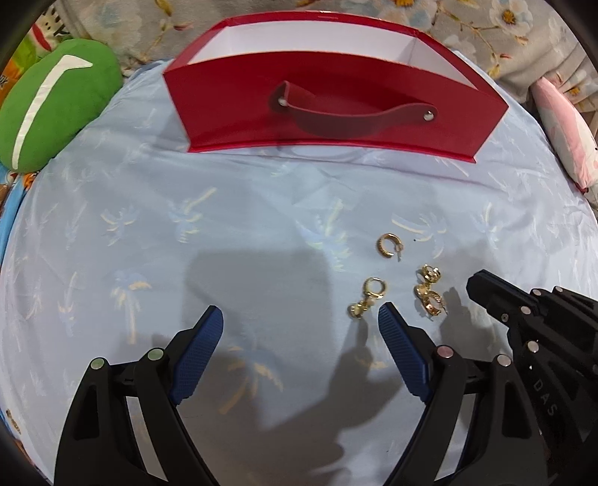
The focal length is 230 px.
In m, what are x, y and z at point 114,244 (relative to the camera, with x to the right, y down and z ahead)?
(-0.159, 0.002, 0.151)

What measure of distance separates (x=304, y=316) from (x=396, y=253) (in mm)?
77

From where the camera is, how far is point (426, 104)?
0.152 m

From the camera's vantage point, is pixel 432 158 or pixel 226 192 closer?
pixel 226 192

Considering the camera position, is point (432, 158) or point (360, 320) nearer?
point (360, 320)

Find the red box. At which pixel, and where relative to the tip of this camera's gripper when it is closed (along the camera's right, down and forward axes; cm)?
[336, 108], offset (3.2, -14.7, 3.7)

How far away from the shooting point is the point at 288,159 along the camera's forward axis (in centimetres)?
18.8

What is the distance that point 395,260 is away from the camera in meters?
0.150

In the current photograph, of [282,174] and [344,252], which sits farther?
[282,174]

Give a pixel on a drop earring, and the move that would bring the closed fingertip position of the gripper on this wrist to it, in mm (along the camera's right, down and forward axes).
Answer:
[368,297], offset (44, 0, 6)

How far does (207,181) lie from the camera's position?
17.9cm

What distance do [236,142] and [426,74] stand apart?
182 mm

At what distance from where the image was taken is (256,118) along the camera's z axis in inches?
6.95

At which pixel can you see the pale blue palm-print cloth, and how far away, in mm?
(150, 224), 160 mm

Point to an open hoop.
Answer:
[389,246]

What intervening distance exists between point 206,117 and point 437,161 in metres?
0.230

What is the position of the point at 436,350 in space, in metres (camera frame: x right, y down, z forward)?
(0.053, 0.041, 0.070)

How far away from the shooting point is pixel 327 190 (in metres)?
0.174

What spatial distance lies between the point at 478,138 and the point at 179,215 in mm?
310

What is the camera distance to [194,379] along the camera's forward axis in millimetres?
73

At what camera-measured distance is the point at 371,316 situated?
0.132 metres
